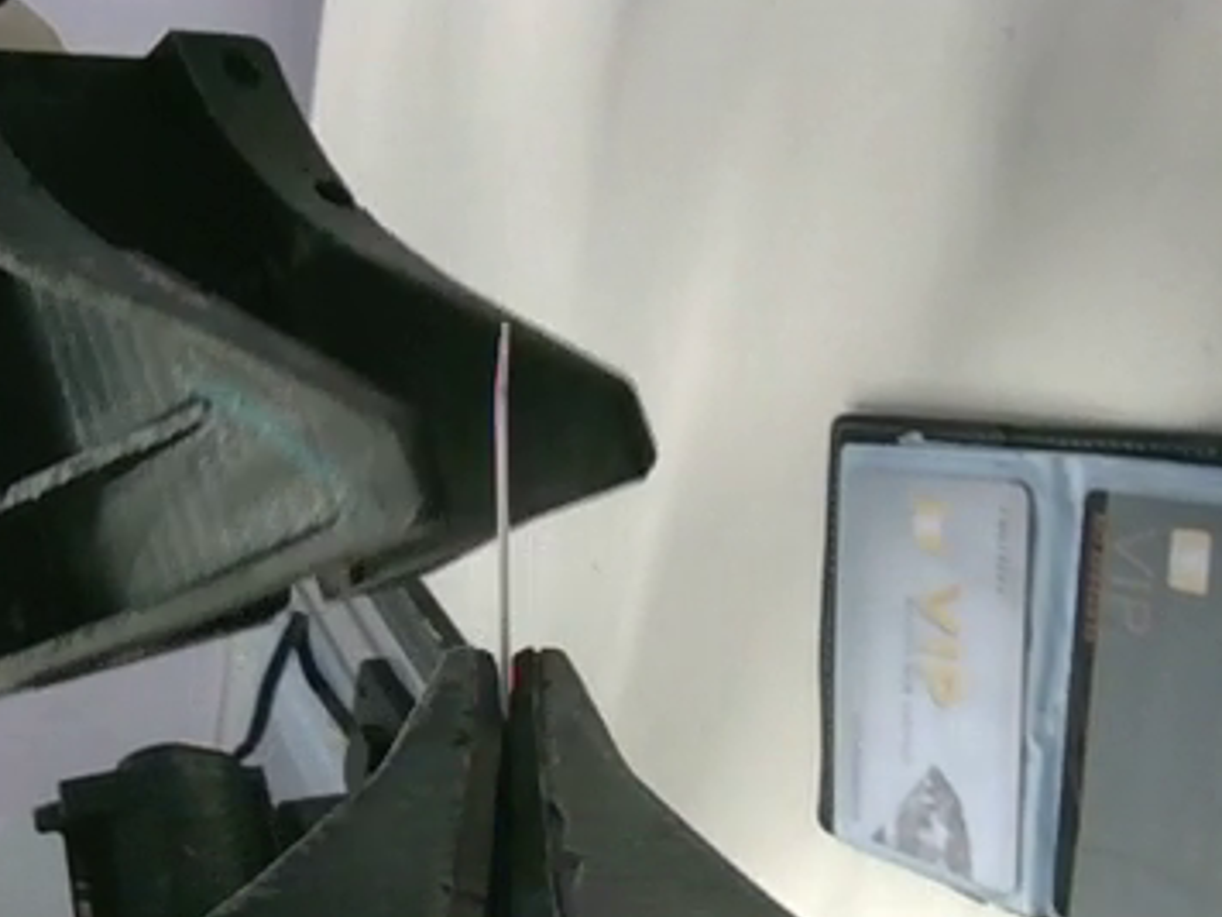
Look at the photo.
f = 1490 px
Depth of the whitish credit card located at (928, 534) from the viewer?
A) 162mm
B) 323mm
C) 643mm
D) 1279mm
B
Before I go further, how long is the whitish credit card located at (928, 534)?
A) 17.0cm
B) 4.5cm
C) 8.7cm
C
